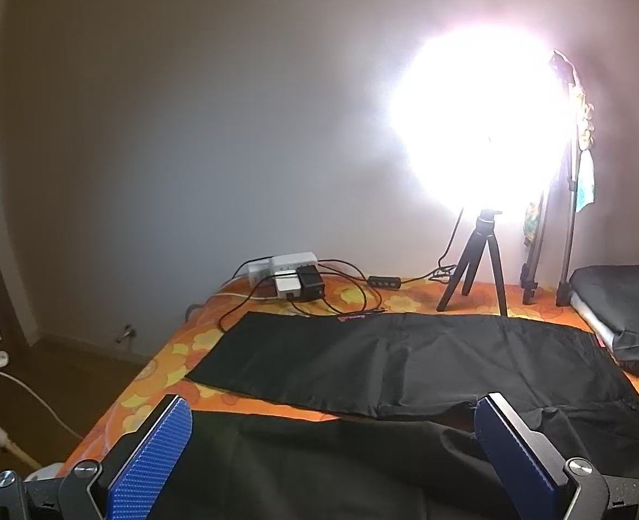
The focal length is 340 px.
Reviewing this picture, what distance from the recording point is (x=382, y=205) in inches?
25.31

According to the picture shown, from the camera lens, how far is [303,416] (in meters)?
0.34

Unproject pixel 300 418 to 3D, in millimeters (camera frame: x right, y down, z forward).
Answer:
(-23, 173, 340)

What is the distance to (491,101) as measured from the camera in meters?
0.45

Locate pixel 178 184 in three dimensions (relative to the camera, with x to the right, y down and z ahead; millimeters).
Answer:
(-323, -179, 716)

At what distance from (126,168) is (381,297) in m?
0.69

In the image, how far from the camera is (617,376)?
311 mm

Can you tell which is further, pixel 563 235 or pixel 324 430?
pixel 563 235

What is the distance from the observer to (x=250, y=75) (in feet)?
1.96

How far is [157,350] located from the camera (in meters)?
0.93

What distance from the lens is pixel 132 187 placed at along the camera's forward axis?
0.75 m

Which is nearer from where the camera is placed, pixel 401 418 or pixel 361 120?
pixel 401 418

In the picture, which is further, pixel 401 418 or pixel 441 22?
pixel 441 22

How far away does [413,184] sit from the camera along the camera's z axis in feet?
2.01

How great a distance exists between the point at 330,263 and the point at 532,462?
2.133 ft

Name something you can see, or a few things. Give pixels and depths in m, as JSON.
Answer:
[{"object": "power strip", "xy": [285, 269], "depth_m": 0.636}]

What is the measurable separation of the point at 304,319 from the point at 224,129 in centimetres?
42.5

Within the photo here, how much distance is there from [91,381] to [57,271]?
0.41 metres
